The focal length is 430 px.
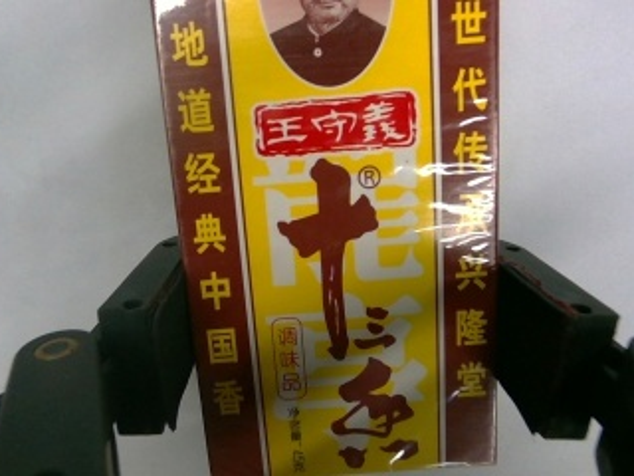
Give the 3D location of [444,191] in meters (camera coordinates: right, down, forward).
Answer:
(0.021, -0.008, 0.072)

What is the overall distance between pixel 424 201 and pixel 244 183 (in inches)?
1.17

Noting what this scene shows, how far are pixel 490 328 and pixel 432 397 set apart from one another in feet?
0.054

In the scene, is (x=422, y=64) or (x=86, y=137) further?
(x=86, y=137)

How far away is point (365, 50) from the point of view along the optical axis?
68 millimetres

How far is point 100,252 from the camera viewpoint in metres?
0.106

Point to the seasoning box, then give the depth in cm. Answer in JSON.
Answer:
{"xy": [335, 246], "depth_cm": 7.3}

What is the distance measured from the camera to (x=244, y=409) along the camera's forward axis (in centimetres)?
8.0

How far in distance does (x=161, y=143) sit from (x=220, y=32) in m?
0.042

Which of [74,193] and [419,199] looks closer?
[419,199]

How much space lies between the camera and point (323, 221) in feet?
0.236

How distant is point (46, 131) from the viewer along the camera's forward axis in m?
0.100

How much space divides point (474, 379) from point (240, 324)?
1.72 inches

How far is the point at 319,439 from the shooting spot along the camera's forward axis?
81 millimetres

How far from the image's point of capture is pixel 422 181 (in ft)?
0.234

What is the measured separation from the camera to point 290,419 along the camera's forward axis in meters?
0.080

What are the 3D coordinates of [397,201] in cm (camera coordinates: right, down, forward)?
(1.3, -0.6, 7.1)
